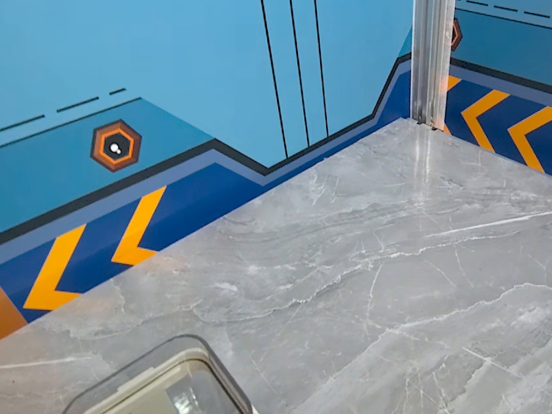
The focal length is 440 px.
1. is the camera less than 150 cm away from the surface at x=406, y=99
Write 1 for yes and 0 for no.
1
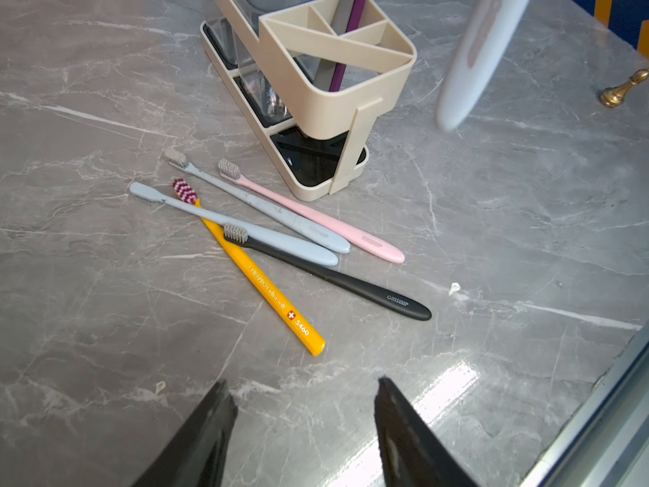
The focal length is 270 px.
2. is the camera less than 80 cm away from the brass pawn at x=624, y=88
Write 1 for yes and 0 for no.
1
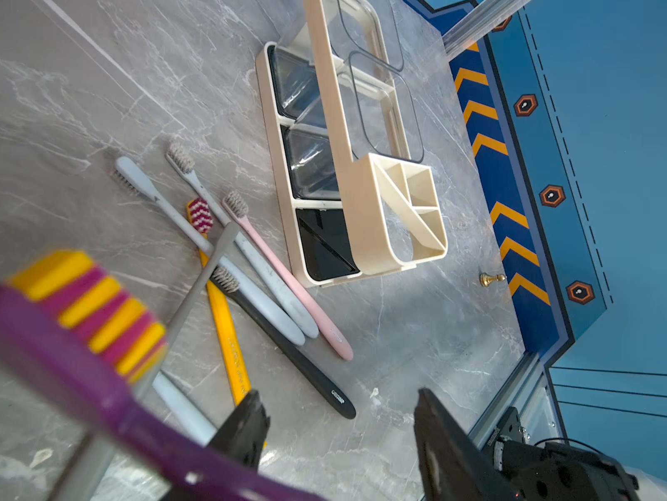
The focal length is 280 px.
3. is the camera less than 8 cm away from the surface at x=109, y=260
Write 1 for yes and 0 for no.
0
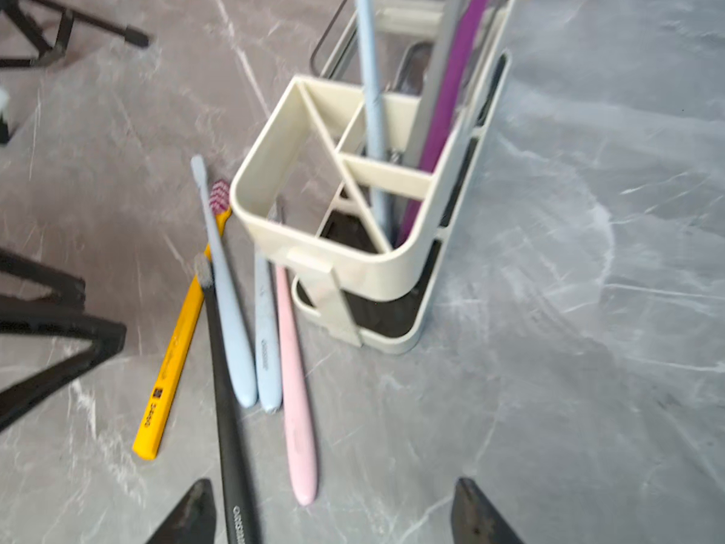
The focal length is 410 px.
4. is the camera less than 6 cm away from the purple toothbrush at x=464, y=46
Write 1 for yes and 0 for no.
0
